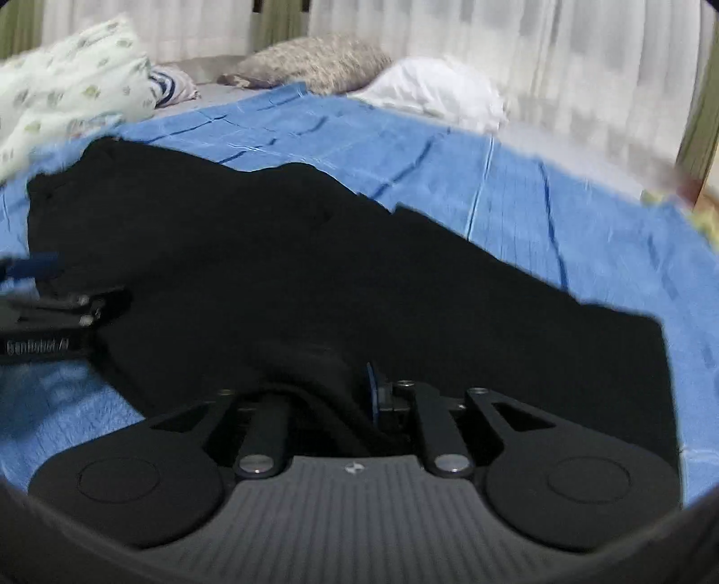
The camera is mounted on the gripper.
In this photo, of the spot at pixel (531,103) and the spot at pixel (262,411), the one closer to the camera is the spot at pixel (262,411).
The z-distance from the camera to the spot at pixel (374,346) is 16.1 centimeters.
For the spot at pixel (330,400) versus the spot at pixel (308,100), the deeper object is the spot at pixel (308,100).
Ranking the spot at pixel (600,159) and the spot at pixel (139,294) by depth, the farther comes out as the spot at pixel (600,159).
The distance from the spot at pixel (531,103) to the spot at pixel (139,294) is 165.2 centimeters.
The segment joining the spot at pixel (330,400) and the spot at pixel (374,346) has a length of 7.2 centimeters.
